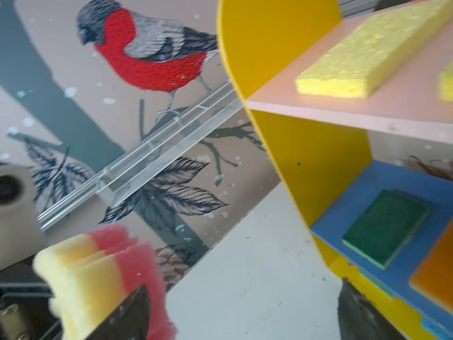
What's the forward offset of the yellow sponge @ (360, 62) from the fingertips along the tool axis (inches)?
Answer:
About 5.2 inches along the axis.
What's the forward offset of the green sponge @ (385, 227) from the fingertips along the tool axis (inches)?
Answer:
About 8.1 inches along the axis.
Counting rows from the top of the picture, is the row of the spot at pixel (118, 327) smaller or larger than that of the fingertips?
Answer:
The row number is larger for the spot at pixel (118, 327).
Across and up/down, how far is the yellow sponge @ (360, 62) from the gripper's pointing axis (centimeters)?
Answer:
Move the gripper 9.5 centimeters right and 7.5 centimeters up.
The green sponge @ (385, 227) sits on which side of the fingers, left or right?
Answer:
The answer is right.
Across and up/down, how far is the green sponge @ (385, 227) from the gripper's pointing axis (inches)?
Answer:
The alignment correction needed for the green sponge @ (385, 227) in the end effector's frame is 8.6 inches right and 5.8 inches down.
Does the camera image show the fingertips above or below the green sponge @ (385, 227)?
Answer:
In the camera image, the fingertips are below the green sponge @ (385, 227).
